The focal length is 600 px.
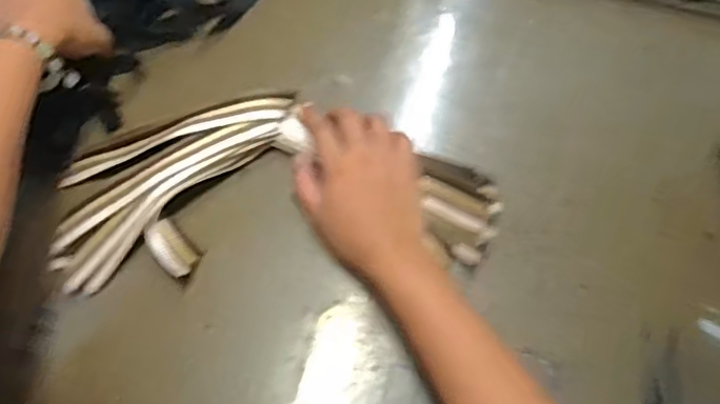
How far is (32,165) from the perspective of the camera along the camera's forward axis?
1.611 ft

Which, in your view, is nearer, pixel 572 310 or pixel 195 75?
pixel 572 310

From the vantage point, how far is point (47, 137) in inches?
19.28

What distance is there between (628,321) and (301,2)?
39.5 centimetres

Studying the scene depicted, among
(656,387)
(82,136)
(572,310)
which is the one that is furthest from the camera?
(82,136)

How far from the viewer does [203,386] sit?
0.404 m

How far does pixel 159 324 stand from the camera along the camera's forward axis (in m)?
0.419

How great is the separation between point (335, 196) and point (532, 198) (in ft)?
0.535

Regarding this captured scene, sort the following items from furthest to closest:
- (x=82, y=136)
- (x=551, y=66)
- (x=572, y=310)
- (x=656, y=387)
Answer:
(x=551, y=66) → (x=82, y=136) → (x=572, y=310) → (x=656, y=387)

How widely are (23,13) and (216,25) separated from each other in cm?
16.7

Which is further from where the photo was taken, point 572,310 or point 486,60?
point 486,60

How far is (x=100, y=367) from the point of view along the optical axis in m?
0.405

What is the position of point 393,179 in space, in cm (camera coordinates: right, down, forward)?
(2.4, -1.6, 43.0)

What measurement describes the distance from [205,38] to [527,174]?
0.307m

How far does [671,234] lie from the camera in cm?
46.2

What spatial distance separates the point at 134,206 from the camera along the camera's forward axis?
43.4cm

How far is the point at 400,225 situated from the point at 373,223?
1.9 cm

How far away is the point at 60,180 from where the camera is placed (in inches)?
18.31

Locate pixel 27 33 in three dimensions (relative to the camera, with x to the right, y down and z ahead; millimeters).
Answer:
(-214, -109, 385)

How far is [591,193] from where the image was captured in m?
0.481

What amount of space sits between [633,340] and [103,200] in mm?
396

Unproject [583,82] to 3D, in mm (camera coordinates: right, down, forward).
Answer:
(200, -107, 533)
